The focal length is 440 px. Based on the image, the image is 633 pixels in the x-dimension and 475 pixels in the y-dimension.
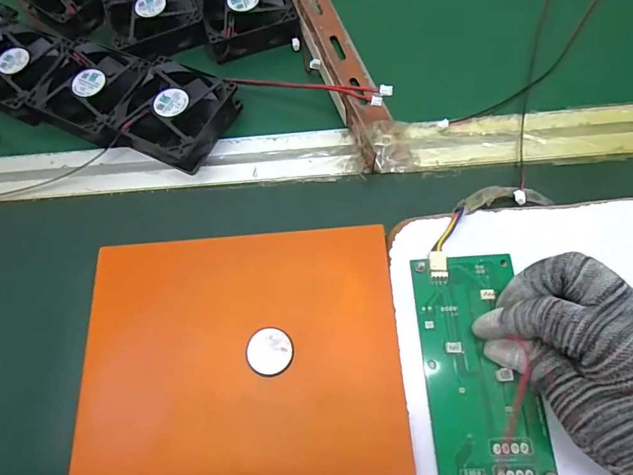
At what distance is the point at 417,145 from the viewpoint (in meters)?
0.35

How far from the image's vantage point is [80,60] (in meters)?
0.38

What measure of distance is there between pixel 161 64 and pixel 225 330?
233 mm

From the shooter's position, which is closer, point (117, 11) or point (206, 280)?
point (206, 280)

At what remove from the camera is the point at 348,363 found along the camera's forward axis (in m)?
0.27

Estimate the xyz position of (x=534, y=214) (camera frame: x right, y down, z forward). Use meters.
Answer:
(0.149, -0.016, 0.304)

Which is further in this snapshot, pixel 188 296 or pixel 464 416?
pixel 188 296

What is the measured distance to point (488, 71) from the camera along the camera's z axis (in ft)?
1.76

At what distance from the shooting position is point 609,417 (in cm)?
21.0

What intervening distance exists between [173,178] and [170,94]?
69 millimetres

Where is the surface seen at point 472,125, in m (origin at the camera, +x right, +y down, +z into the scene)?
(0.124, -0.090, 0.353)

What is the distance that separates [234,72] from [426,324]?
0.28 metres

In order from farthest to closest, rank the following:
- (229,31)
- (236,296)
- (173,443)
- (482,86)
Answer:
(482,86) > (229,31) > (236,296) > (173,443)

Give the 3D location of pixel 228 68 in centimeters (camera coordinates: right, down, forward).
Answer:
(-8.1, -15.5, 39.7)

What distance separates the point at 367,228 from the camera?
11.94 inches

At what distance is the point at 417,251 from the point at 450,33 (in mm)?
349

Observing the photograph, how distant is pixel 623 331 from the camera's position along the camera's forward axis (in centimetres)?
20.8

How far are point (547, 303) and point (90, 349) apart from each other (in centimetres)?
27.4

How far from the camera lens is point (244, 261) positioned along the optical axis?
297mm

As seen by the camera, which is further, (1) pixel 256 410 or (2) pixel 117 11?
(2) pixel 117 11

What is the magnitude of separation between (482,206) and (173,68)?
0.893 ft

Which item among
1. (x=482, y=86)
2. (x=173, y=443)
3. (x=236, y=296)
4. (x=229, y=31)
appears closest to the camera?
(x=173, y=443)

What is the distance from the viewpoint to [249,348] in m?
0.28
